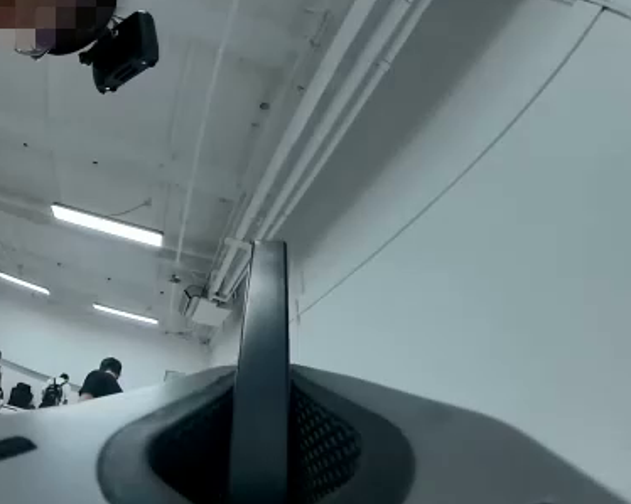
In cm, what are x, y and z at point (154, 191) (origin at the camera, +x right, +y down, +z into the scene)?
(-204.2, -79.0, 280.0)

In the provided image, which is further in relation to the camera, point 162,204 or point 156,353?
point 156,353

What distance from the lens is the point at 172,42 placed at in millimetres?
1697

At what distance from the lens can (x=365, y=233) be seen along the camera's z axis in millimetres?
1638

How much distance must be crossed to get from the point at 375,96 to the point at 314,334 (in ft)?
6.13

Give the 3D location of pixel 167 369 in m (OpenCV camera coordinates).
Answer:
(-3.323, 2.829, 5.011)

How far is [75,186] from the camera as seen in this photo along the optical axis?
2.50m

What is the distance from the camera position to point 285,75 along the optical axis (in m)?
2.13

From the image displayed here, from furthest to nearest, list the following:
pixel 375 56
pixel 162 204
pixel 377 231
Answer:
1. pixel 162 204
2. pixel 377 231
3. pixel 375 56

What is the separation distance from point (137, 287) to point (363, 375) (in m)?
4.80

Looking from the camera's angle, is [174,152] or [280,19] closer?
[280,19]

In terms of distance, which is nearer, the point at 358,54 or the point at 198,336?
the point at 358,54

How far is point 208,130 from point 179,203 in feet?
3.57

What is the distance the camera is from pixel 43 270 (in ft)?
11.80

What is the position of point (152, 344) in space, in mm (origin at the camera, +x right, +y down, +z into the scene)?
(-3765, 2276, 5082)

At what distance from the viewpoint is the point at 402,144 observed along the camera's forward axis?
1482 millimetres

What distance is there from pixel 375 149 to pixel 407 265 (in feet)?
2.94

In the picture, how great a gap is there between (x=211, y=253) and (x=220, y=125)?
6.521 ft

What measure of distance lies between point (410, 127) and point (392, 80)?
54.8cm

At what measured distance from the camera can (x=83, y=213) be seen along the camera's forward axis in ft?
6.12

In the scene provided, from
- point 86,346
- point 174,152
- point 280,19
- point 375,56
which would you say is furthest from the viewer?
point 86,346

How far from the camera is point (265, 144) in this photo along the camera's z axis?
2.28m

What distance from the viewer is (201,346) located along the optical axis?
5.71m
